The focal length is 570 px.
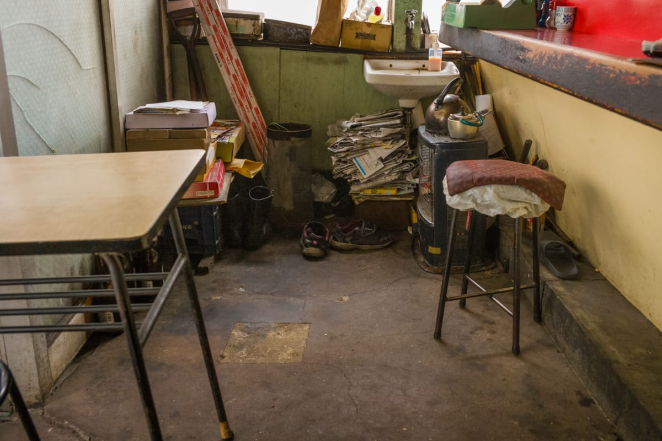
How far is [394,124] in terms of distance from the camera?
385 centimetres

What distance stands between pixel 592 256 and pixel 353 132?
5.83 feet

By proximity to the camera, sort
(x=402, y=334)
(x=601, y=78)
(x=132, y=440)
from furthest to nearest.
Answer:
(x=402, y=334), (x=132, y=440), (x=601, y=78)

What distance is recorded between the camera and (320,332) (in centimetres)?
262

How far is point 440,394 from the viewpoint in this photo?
7.12ft

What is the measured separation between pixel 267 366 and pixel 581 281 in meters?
1.47

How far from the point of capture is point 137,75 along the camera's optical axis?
343cm

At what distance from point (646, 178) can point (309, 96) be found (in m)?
2.53

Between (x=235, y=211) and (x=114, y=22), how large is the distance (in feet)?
4.14

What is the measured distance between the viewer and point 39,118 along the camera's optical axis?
220cm

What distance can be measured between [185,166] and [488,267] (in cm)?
221

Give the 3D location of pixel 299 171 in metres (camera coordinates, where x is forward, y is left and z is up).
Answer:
(3.83, 0.21, 0.33)

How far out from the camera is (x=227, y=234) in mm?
3594

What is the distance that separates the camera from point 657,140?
2.11 meters

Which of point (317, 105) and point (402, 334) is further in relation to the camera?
point (317, 105)

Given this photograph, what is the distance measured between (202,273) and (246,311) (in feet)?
1.70

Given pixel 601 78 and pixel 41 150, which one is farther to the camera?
pixel 41 150

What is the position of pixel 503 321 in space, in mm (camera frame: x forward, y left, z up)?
(2715, -826, -485)

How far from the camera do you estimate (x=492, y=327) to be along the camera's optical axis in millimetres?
2664

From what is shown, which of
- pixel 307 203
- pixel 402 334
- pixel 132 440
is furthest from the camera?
pixel 307 203

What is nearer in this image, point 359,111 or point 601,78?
point 601,78

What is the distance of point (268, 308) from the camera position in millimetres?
2852

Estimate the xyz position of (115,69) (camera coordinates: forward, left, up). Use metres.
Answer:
(2.95, 1.13, 0.79)
